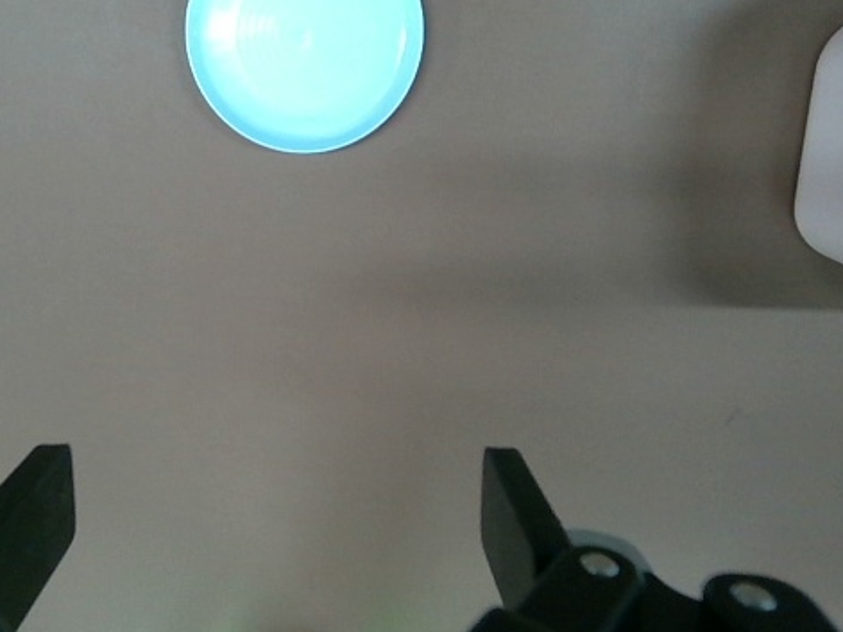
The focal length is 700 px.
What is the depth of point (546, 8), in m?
0.547
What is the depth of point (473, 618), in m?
0.660
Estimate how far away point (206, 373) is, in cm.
61.7
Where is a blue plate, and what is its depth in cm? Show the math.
Position in the image: (305, 6)
Edges: (187, 30), (423, 30)
Span in pixels = 423 − 187 = 236 px
Physical span ≈ 18.6 cm
Distance = focal length × physical span ÷ span in pixels = 700 × 18.6 ÷ 236 = 55.2 cm
